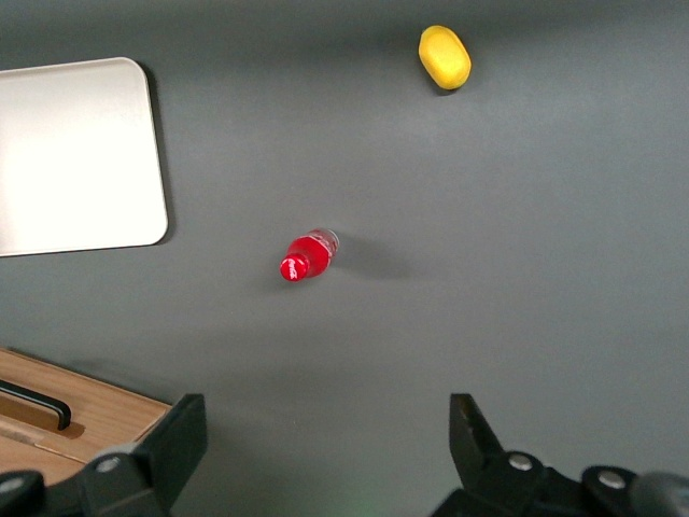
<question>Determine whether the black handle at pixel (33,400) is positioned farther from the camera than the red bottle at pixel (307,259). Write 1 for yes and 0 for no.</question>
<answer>1</answer>
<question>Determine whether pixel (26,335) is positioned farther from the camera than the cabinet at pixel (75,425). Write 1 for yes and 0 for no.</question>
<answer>1</answer>
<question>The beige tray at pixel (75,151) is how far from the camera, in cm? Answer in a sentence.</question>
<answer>The beige tray at pixel (75,151) appears at a camera distance of 61.5 centimetres.</answer>
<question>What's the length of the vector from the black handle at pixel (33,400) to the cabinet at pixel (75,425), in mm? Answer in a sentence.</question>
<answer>The actual distance between the black handle at pixel (33,400) and the cabinet at pixel (75,425) is close to 63 millimetres.</answer>
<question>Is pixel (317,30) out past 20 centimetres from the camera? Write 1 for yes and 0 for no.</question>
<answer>1</answer>
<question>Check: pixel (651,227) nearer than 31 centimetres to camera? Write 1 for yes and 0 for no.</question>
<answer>0</answer>
